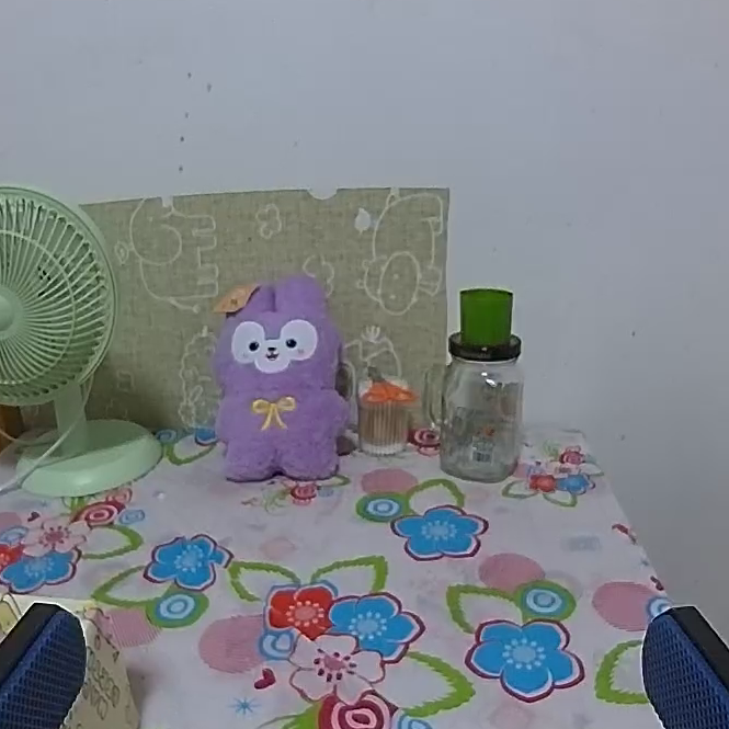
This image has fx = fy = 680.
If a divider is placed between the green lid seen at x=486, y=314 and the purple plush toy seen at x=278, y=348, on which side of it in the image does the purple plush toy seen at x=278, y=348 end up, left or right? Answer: left
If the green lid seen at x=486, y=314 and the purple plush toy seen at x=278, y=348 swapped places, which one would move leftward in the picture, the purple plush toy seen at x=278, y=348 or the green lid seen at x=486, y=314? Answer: the green lid
